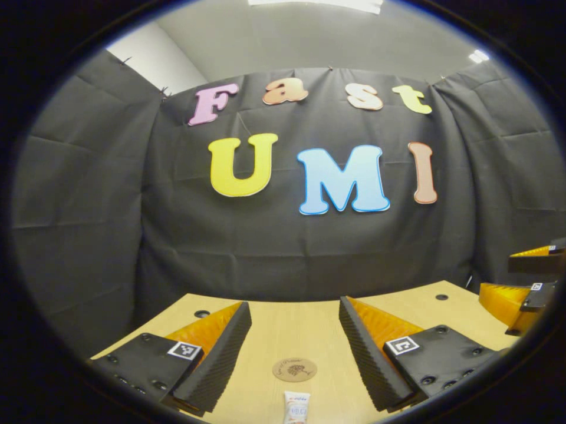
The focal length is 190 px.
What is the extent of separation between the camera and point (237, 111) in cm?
92.2

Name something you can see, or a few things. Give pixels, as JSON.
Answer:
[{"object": "toothpaste", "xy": [296, 407]}, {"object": "coaster", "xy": [294, 370]}]

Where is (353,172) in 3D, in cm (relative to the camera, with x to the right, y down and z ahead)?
(32.9, -21.5, 82.7)

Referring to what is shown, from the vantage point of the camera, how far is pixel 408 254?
745mm

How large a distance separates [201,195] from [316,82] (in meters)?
1.027

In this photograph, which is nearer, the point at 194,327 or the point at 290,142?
the point at 194,327

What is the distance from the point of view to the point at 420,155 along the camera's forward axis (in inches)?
30.66

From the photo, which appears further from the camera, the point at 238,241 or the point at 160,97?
the point at 160,97

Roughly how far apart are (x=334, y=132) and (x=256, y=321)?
3.312 ft

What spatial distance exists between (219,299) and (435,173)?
1.289 meters

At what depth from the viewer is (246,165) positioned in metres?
0.884

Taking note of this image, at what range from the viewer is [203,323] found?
0.097m

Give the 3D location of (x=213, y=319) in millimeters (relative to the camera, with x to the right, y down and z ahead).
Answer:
(-49, 83, 104)

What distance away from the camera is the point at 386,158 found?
812 mm

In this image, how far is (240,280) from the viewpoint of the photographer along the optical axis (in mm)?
828

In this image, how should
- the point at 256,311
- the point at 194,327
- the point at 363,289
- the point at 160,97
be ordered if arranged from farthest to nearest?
the point at 160,97, the point at 363,289, the point at 256,311, the point at 194,327

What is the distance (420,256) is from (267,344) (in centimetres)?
82.1

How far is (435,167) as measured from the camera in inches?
30.05
